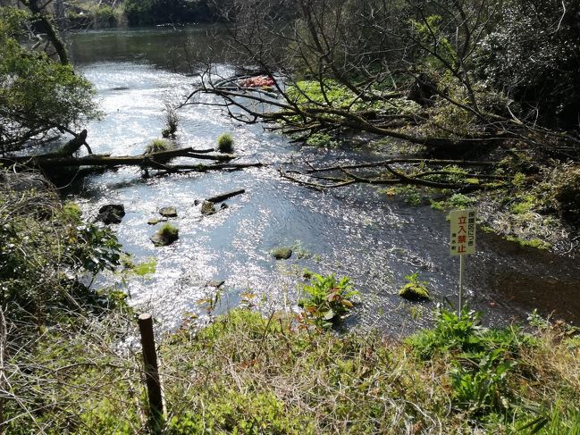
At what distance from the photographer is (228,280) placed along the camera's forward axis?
6.90m

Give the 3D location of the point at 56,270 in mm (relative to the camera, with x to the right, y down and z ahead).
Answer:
(-2386, 539, 4819)

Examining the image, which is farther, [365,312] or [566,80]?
[566,80]

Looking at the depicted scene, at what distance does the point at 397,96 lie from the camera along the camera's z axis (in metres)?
13.2

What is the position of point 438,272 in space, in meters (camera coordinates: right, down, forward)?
(2.11, 0.79, 6.71)

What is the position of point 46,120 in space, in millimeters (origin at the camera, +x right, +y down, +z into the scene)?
(-5493, -2194, 10607)

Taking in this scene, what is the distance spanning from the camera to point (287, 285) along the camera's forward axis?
658 cm

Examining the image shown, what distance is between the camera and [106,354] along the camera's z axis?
3412 millimetres

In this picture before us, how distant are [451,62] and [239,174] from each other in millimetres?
6185

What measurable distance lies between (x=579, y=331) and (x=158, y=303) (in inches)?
201

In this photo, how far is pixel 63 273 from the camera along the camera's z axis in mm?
4913

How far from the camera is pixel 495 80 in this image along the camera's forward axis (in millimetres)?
10737

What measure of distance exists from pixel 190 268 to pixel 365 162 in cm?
524

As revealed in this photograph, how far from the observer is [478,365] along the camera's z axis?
150 inches

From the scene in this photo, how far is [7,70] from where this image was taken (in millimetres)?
9756

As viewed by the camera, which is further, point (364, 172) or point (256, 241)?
point (364, 172)

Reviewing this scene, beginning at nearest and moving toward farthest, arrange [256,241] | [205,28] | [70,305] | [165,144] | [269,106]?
[70,305] → [256,241] → [165,144] → [269,106] → [205,28]

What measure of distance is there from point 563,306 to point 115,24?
36.7m

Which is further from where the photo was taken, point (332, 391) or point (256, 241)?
point (256, 241)

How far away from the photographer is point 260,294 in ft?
21.2

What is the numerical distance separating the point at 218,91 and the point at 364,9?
20.8 feet

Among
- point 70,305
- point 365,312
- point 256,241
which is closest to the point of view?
point 70,305

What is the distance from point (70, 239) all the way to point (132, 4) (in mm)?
32986
